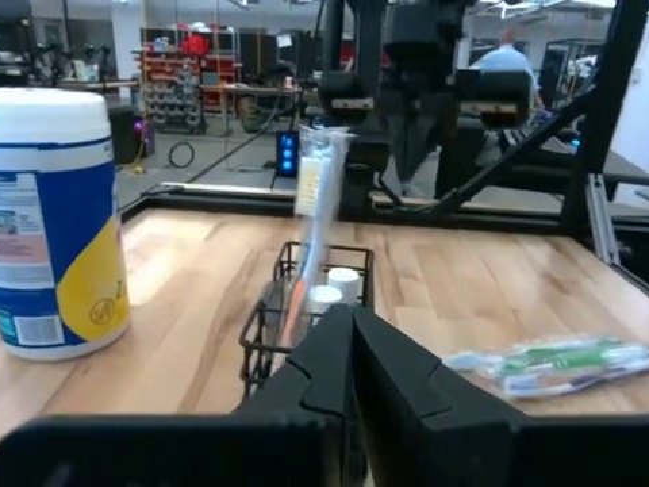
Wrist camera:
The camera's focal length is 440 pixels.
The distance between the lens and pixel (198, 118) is 4.50 m.
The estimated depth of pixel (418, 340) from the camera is 0.43 m.
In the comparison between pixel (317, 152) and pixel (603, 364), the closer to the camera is pixel (317, 152).
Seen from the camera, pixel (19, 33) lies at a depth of 3.39 m.
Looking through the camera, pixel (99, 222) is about 0.35 m away.
